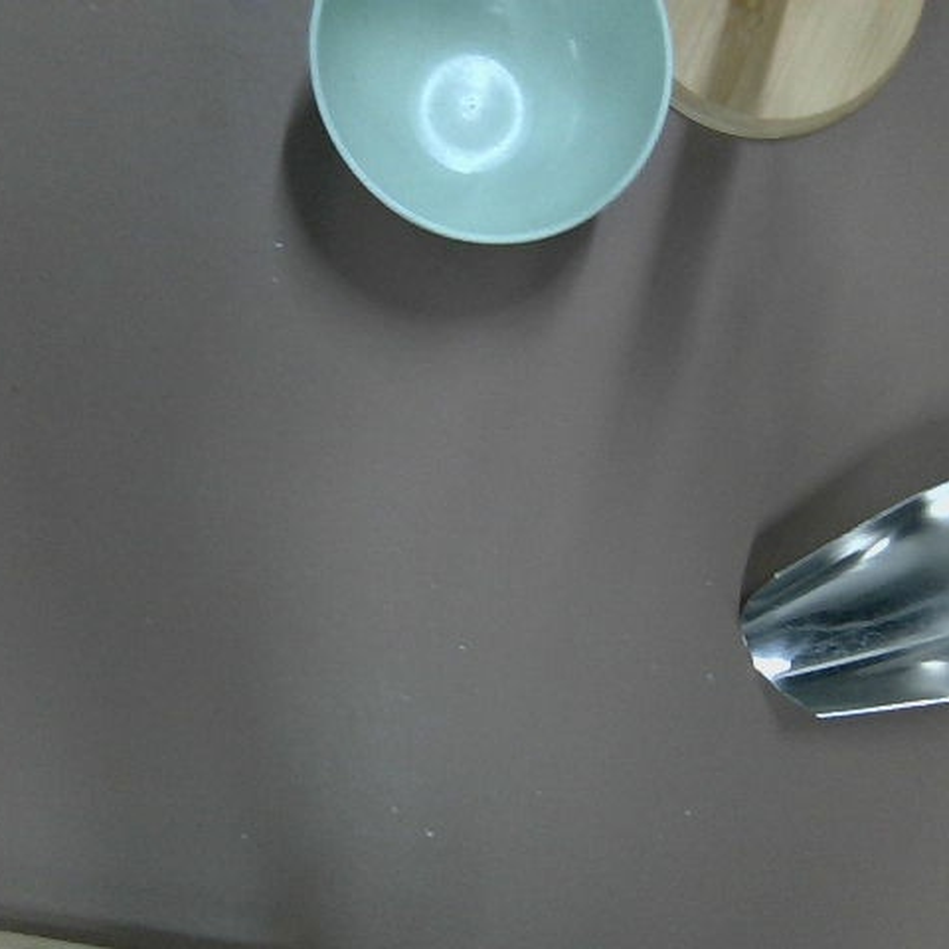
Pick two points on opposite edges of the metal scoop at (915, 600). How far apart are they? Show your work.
Real size ≈ 8.9 cm
Edge pixels: (901, 504), (931, 702)
Size in pixels = √((931 − 901)² + (702 − 504)²) = 200 px
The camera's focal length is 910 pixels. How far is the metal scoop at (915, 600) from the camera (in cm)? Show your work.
Distance = focal length × real size ÷ size in pixels = 910 × 8.9 ÷ 200 = 40.5 cm
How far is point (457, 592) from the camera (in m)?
0.40
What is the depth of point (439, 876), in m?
0.40
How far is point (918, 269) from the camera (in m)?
0.42
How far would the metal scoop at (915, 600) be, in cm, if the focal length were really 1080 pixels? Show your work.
Distance = focal length × real size ÷ size in pixels = 1080 × 8.9 ÷ 200 = 48.1 cm
